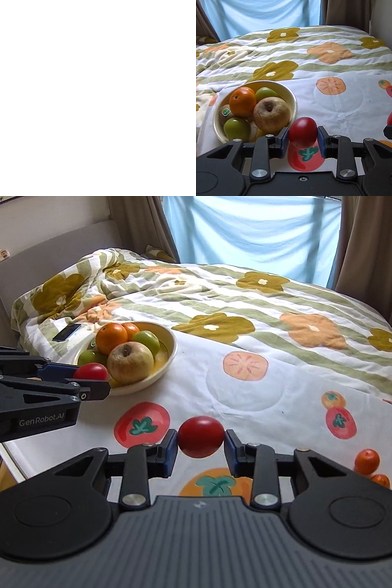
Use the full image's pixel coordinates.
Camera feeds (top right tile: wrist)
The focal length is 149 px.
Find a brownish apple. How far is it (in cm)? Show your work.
Pixel: (271, 113)
Endpoints: (257, 127), (285, 102)
Span in the image = sqrt((285 - 257)**2 + (127 - 102)**2) = 38 px
Actual span ~ 7.3 cm
Distance from the camera = focal length * actual span / span in the image = 149 * 7.3 / 38 = 28.6 cm
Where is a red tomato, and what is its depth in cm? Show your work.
Pixel: (303, 131)
Endpoints: (299, 144), (309, 117)
Span in the image = sqrt((309 - 299)**2 + (144 - 117)**2) = 29 px
Actual span ~ 3.1 cm
Distance from the camera = focal length * actual span / span in the image = 149 * 3.1 / 29 = 15.9 cm
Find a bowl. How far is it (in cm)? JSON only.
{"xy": [293, 98], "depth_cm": 33.4}
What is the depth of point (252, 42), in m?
1.119
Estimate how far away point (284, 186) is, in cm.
5.1
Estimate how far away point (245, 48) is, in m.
1.045
